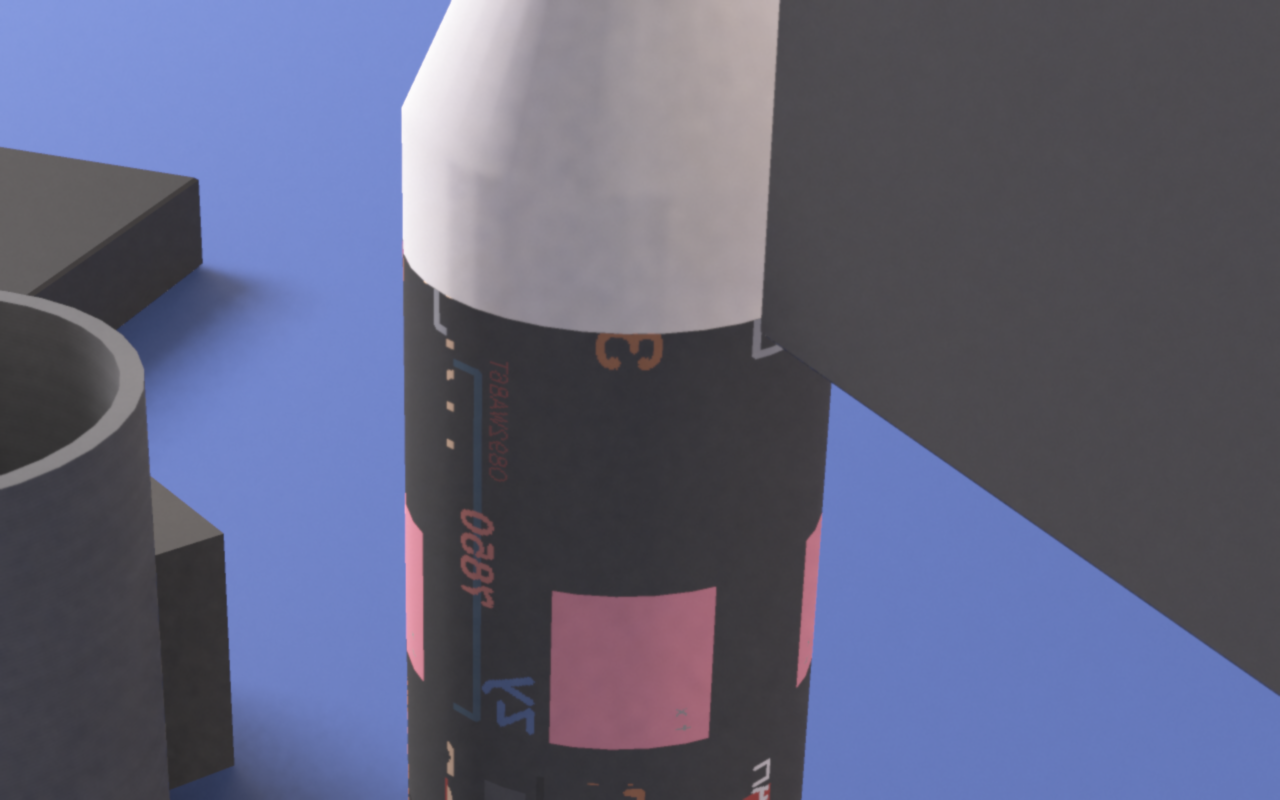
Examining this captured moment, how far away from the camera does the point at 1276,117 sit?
219mm

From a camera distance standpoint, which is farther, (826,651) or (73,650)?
(826,651)

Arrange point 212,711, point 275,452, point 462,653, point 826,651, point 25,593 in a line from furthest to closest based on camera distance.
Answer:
point 275,452 > point 826,651 > point 212,711 > point 462,653 > point 25,593

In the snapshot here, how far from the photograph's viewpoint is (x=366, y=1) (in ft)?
2.661

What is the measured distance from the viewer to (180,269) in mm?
601

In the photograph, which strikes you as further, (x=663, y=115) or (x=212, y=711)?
(x=212, y=711)

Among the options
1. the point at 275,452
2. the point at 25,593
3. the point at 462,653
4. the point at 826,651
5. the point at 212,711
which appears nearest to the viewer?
the point at 25,593

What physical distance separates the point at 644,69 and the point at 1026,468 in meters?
0.077

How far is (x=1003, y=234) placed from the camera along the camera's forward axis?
0.257 meters

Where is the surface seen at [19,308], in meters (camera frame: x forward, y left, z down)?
(0.337, 0.083, -0.012)

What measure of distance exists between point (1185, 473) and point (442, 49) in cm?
12.5

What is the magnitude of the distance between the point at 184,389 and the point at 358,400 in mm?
38

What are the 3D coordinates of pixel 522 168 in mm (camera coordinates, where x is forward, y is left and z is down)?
(309, 14, -28)

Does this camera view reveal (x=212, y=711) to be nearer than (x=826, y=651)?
Yes

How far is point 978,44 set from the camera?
25.4 centimetres

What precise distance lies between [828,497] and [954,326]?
0.817 feet

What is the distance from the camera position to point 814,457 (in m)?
0.342

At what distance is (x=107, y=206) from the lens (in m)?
0.583

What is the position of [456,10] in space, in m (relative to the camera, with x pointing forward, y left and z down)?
(0.322, 0.023, -0.050)

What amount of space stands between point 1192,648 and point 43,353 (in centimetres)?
22.9

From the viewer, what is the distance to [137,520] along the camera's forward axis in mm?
315

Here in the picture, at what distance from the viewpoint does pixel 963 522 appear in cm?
50.7

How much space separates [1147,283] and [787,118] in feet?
0.206
